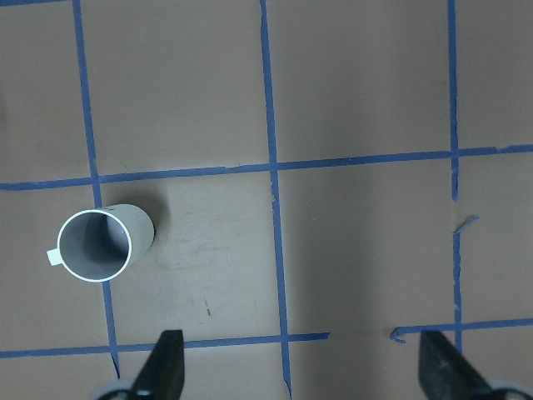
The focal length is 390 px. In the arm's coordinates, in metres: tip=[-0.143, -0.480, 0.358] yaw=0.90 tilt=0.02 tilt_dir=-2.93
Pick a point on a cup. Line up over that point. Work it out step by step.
Cup: at (101, 241)
Going straight down, the gripper lands at: (283, 219)
Gap right in the image ≈ -0.244 m
Gap up in the image ≈ -0.027 m
Image right, in the arm's axes = (cos(yaw), sin(yaw)) = (cos(0.90), sin(0.90)) = (0.622, 0.783)
Image up, in the arm's axes = (-sin(yaw), cos(yaw)) = (-0.783, 0.622)
Move = gap right × image right + gap up × image up = -0.244 × (0.622, 0.783) + (-0.027) × (-0.783, 0.622) = (-0.131, -0.208) m
Target = tip + move = (-0.143, -0.480) + (-0.131, -0.208) = (-0.274, -0.688) m
Length of the move = √((-0.131)² + (-0.208)²) = 0.246 m
Lined up already (within 0.02 m)? 0.246 ≥ 0.02, so no
